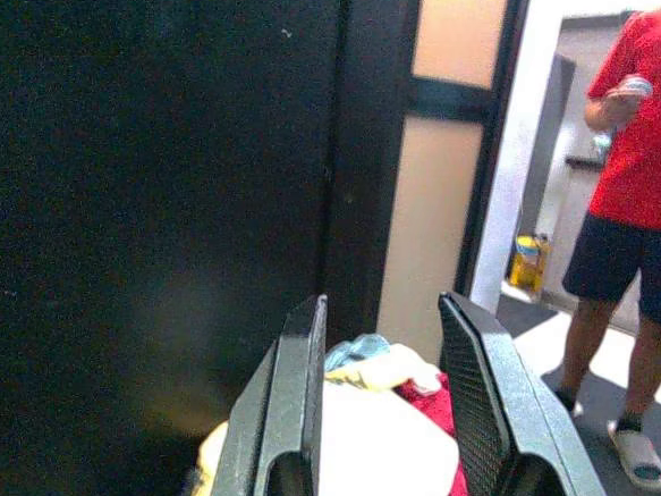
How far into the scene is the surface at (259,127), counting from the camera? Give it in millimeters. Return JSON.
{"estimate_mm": 474}
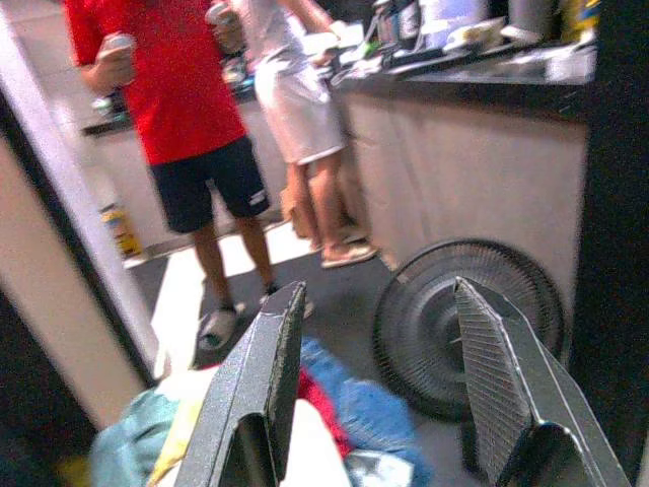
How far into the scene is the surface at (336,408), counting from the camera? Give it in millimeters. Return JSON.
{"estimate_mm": 445}
